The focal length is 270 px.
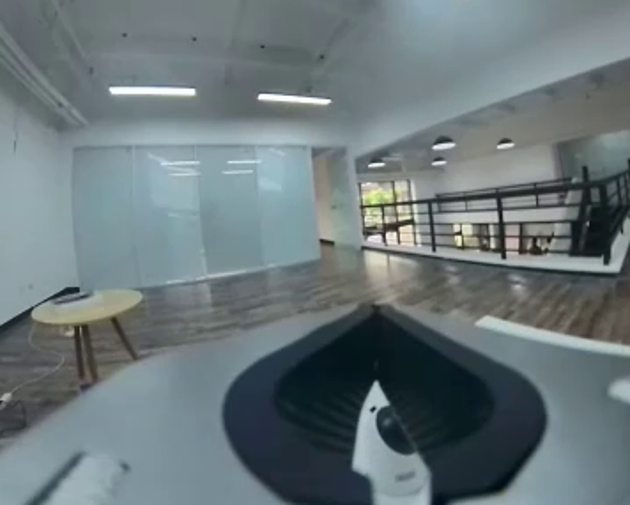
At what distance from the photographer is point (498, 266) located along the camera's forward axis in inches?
116.69

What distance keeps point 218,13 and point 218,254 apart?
3.490 meters

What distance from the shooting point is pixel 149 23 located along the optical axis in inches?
94.20

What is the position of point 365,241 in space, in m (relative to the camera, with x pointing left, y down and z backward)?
(-1.033, -0.201, -5.548)

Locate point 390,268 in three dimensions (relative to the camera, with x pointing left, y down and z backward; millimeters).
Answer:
(-1065, 255, -3825)

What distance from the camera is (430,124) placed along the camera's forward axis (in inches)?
131.66

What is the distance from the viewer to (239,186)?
4.471 metres

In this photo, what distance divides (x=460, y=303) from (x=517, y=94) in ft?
7.814

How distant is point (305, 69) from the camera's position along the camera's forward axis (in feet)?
11.887

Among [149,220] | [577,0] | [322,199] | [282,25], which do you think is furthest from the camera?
[322,199]

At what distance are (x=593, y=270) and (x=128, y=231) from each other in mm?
5960

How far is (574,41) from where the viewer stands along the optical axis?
4.191ft

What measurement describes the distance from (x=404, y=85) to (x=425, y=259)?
284.6cm

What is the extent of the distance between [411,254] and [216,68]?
14.507ft

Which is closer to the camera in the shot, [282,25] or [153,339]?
[153,339]

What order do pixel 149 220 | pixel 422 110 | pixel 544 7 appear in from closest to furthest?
pixel 544 7
pixel 422 110
pixel 149 220

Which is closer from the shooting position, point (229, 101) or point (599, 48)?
point (599, 48)

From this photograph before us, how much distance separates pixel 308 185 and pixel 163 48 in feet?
10.681

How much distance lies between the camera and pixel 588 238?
7.672ft

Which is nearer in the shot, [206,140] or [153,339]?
[153,339]

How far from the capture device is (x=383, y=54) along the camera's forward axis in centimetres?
338.1

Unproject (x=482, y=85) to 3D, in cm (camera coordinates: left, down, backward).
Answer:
(-202.8, -196.9, -242.7)

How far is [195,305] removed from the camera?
3.180 meters
